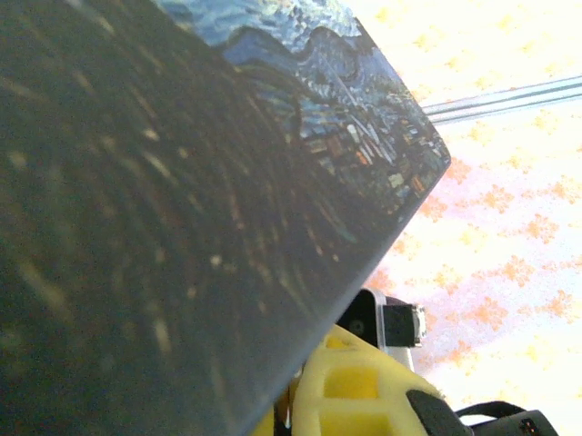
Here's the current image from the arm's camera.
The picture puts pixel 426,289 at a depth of 26.8 in.
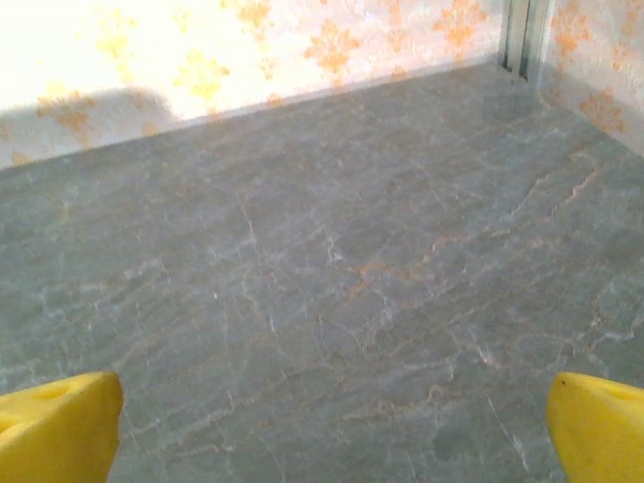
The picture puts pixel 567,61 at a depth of 16.2 in.
